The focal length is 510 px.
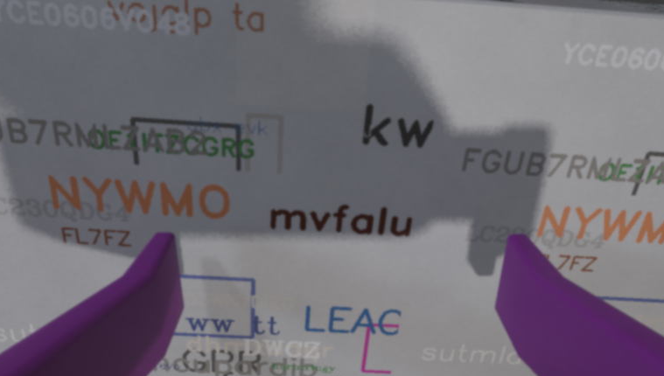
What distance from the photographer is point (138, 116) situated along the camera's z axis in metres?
0.12

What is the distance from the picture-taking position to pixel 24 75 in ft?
0.38

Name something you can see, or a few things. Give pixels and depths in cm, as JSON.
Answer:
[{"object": "box", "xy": [324, 167], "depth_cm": 12.7}]

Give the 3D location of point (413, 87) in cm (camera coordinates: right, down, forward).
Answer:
(1.9, -2.3, 11.8)

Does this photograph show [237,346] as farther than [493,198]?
Yes

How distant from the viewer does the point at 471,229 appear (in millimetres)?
135

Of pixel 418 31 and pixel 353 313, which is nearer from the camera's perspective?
pixel 418 31

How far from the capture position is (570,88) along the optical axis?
4.68 inches

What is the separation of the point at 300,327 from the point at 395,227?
0.04m

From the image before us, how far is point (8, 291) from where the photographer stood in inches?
5.58

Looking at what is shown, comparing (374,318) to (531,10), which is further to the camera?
(374,318)

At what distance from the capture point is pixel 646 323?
151 mm

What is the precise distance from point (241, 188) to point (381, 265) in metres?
0.04

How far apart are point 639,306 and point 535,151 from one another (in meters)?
0.06

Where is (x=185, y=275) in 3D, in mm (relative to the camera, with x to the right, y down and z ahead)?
(-40, 24, 140)

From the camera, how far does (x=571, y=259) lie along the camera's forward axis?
0.460 feet

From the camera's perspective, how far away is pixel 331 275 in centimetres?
14.1
